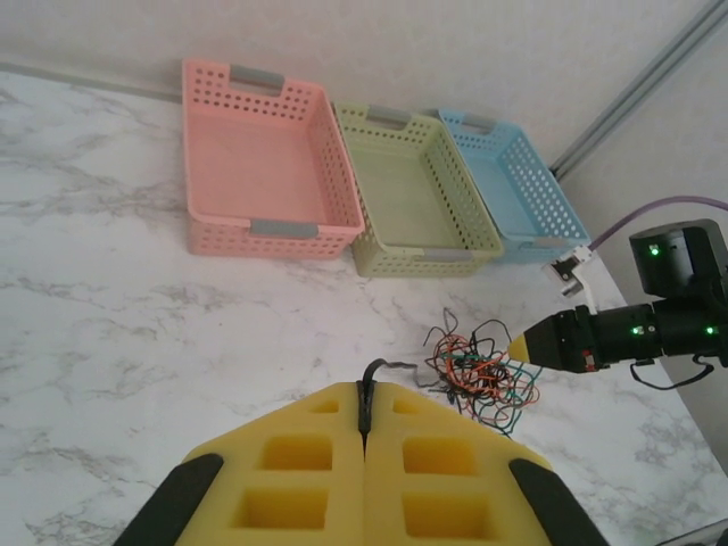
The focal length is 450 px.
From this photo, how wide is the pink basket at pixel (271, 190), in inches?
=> I'd put it at 8.8 in.
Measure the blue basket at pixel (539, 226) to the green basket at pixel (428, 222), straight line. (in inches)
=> It's about 9.7 in.
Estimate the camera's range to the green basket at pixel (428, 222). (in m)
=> Looks like 0.736 m.
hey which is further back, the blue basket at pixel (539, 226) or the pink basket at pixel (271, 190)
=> Farther: the blue basket
